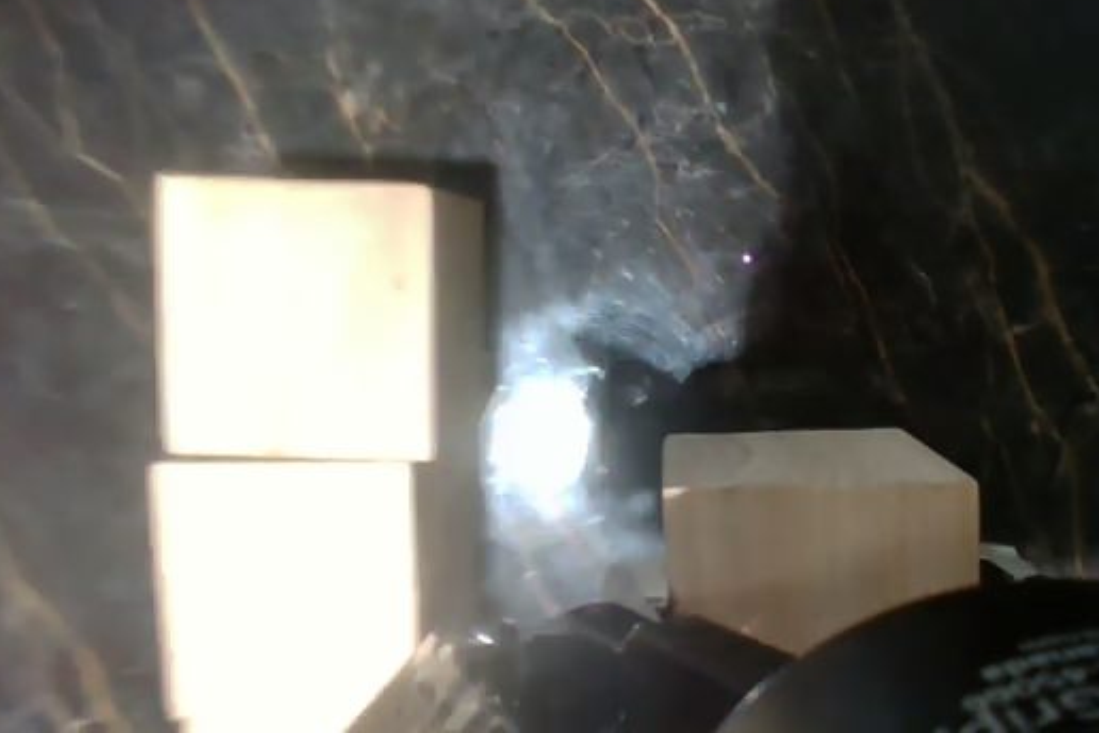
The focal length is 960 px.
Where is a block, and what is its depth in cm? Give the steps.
Pixel: (326, 335)
Opposite edges: (320, 457), (325, 182)
Apparent size = √((325 - 320)² + (457 - 182)²) = 275 px
True size ≈ 7.2 cm
Distance from the camera = focal length × true size / apparent size = 960 × 7.2 / 275 = 25.1 cm
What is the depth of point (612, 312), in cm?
32.1
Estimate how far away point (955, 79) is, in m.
0.313
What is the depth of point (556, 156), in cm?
31.7
